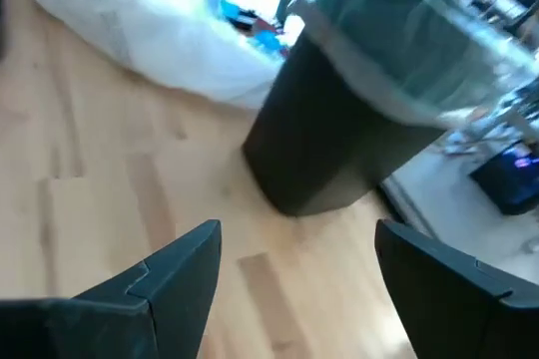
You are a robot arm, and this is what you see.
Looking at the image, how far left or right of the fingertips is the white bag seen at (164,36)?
16.0 cm left
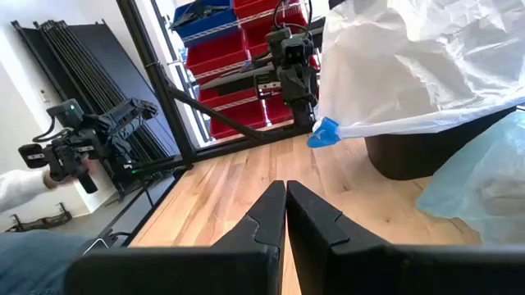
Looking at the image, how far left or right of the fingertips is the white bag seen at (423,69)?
17.1 cm right
